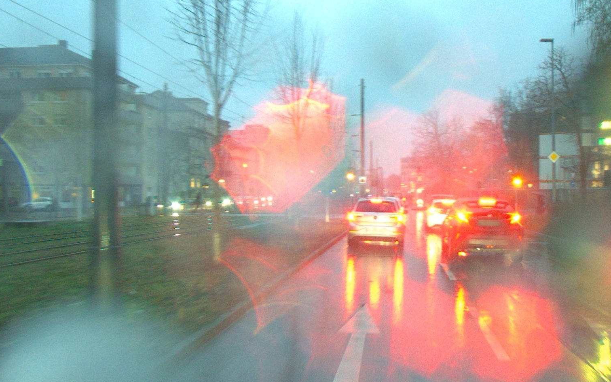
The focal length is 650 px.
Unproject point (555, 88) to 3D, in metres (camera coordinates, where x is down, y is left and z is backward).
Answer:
(-3.51, -9.01, -23.26)

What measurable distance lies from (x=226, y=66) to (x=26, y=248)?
28.4 ft

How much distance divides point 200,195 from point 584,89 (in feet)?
111

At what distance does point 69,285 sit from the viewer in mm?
10480

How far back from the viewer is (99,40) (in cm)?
767

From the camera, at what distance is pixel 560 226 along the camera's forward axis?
26940 mm

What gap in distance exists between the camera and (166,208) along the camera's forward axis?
5166cm

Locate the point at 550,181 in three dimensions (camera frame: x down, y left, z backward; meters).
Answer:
(-0.33, -8.91, -23.45)

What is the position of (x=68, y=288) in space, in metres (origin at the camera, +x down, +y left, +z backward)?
(1.40, 3.55, -9.95)

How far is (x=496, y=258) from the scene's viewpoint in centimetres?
1521

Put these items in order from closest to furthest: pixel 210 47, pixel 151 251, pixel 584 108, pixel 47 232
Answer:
1. pixel 210 47
2. pixel 151 251
3. pixel 584 108
4. pixel 47 232

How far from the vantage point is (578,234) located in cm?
2326

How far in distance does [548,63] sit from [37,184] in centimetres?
7147

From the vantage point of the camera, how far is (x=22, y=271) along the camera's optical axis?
11850mm

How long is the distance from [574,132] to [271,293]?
1701 cm

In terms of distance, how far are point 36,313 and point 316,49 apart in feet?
53.9

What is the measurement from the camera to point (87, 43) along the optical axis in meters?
7.45

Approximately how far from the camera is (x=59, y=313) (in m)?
7.77

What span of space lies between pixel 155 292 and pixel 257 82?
4.66m

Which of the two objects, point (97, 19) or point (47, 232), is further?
point (47, 232)

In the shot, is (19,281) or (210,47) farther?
(210,47)

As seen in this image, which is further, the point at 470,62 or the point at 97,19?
the point at 470,62

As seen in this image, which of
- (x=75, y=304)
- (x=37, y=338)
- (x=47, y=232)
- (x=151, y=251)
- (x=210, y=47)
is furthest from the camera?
(x=47, y=232)
